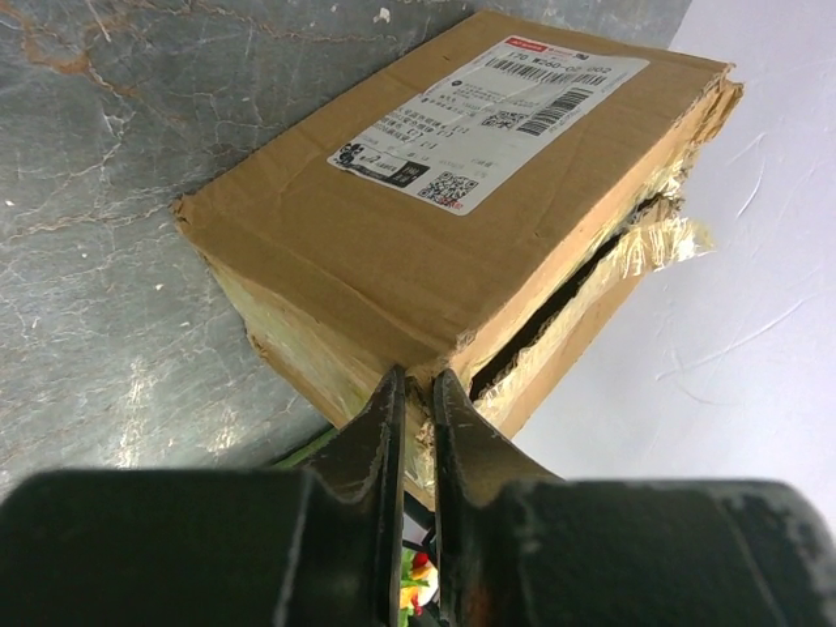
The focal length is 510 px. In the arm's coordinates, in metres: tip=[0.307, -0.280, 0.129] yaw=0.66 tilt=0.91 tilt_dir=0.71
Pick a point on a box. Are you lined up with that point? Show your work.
Box: at (413, 229)
Where the gripper would land, going straight down: (265, 283)
Gap right in the picture ≈ 0.035 m
Gap up in the picture ≈ 0.019 m
Picture right, in the arm's axes = (cos(yaw), sin(yaw)) = (cos(0.66), sin(0.66)) = (0.790, 0.613)
Picture up, in the arm's axes = (-sin(yaw), cos(yaw)) = (-0.613, 0.790)
Move = gap right × picture right + gap up × picture up = 0.035 × (0.790, 0.613) + 0.019 × (-0.613, 0.790) = (0.016, 0.036) m
Target = tip + move = (0.307, -0.280) + (0.016, 0.036) = (0.323, -0.244) m
Distance to move = √(0.016² + 0.036²) = 0.039 m
Lined up (within 0.02 m)? 0.039 ≥ 0.02, so no
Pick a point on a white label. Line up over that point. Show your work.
White label: at (448, 146)
Where the gripper would land, going straight down: (265, 283)
Gap right in the picture ≈ 0.078 m
Gap up in the picture ≈ 0.024 m
Picture right, in the arm's axes = (cos(yaw), sin(yaw)) = (cos(0.66), sin(0.66)) = (0.790, 0.613)
Picture up, in the arm's axes = (-sin(yaw), cos(yaw)) = (-0.613, 0.790)
Move = gap right × picture right + gap up × picture up = 0.078 × (0.790, 0.613) + 0.024 × (-0.613, 0.790) = (0.047, 0.067) m
Target = tip + move = (0.307, -0.280) + (0.047, 0.067) = (0.354, -0.213) m
Distance to move = √(0.047² + 0.067²) = 0.082 m
Lined up before moving (within 0.02 m)? 0.082 ≥ 0.02, so no
